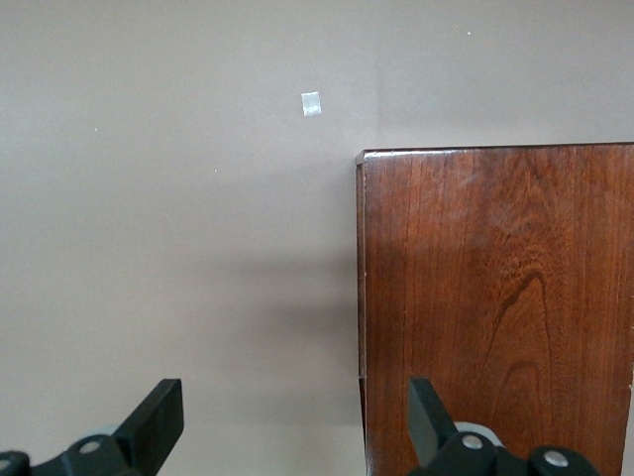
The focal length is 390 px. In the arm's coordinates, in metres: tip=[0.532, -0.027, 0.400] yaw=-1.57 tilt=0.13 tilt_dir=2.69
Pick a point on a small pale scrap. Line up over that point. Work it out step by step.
Small pale scrap: pixel (311, 103)
Where the gripper would land: (329, 227)
Offset right in the picture ≈ -0.022 m
Offset up in the picture ≈ 0.174 m
Picture right, in the arm's axes = (cos(yaw), sin(yaw)) = (cos(-1.57), sin(-1.57)) = (0.001, -1.000)
Picture up, in the arm's axes = (-sin(yaw), cos(yaw)) = (1.000, 0.001)
Move = offset right × picture right + offset up × picture up = -0.022 × (0.001, -1.000) + 0.174 × (1.000, 0.001) = (0.174, 0.022) m
Goal = tip + move = (0.532, -0.027) + (0.174, 0.022) = (0.706, -0.005) m
Distance to move = √(0.174² + 0.022²) = 0.175 m
Lined up to begin with (within 0.02 m)? 0.175 ≥ 0.02, so no
